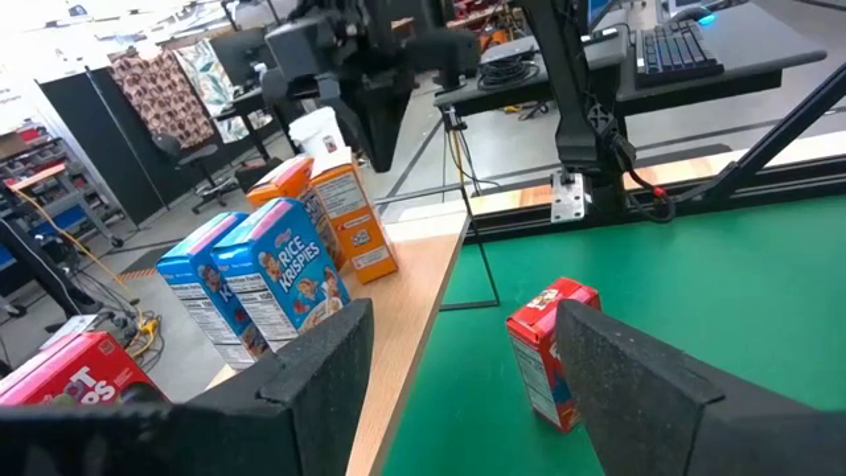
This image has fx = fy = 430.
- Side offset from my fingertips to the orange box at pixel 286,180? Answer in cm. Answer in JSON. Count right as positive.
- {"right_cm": -15.0}
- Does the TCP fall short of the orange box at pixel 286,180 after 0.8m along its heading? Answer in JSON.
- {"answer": false}
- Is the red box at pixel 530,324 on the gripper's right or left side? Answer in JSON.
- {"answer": "right"}
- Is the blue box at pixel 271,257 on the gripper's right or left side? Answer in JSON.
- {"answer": "left"}
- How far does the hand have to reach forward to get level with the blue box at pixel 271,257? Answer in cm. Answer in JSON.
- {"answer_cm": 19.3}
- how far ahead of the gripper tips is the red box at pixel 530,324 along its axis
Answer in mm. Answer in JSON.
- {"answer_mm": 205}
